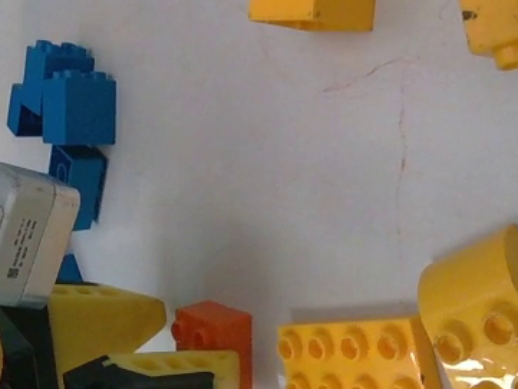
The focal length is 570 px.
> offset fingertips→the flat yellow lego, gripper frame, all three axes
3 cm right, 8 cm down, 7 cm forward
